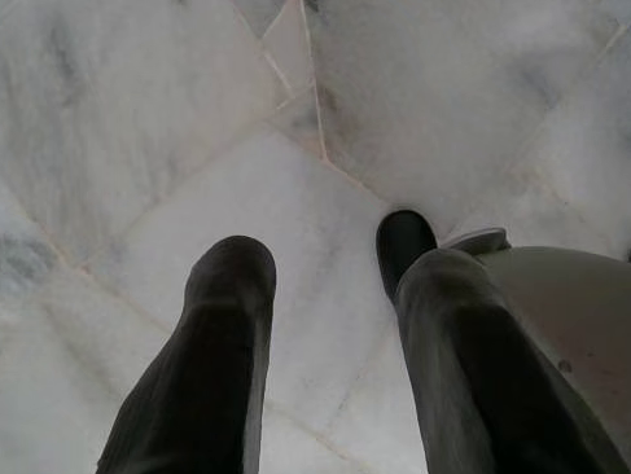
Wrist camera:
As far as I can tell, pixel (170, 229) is 66.0 cm from the camera.
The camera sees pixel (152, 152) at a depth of 65.5 cm.
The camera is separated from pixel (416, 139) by 62.8 cm.
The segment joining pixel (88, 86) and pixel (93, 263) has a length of 22.5 cm.
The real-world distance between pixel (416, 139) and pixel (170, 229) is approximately 32.2 cm.
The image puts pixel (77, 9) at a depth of 65.3 cm.
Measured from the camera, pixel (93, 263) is 67.2 cm away.
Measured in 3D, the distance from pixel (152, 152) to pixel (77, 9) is 20.0 cm.
